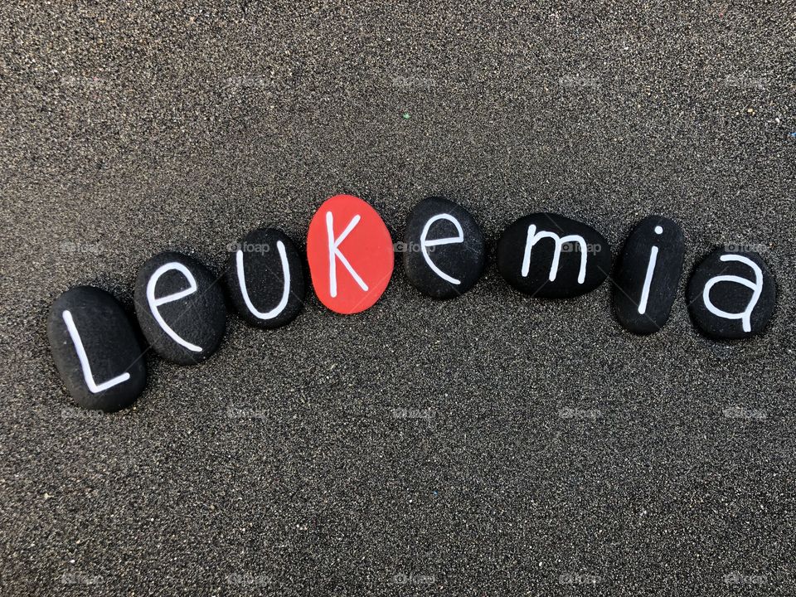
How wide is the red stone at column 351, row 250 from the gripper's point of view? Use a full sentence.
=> The red stone at column 351, row 250 is approximately 3.6 centimetres in width.
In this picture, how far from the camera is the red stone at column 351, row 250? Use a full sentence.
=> The range from the camera to the red stone at column 351, row 250 is 24.3 centimetres.
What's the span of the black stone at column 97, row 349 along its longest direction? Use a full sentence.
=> The physical length of the black stone at column 97, row 349 comes to roughly 5.2 centimetres.
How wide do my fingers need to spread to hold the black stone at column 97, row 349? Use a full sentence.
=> The true width of the black stone at column 97, row 349 is 3.4 centimetres.
